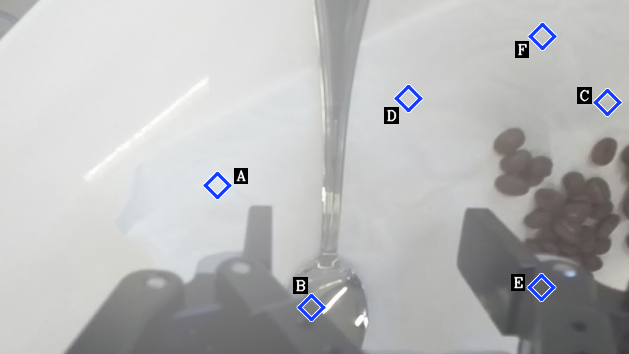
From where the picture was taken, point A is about 7.9 inches away.
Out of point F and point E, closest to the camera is point E.
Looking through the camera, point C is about 7.6 inches away.
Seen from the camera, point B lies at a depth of 4.0 inches.
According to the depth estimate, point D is 7.4 inches from the camera.
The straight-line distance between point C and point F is 1.4 inches.
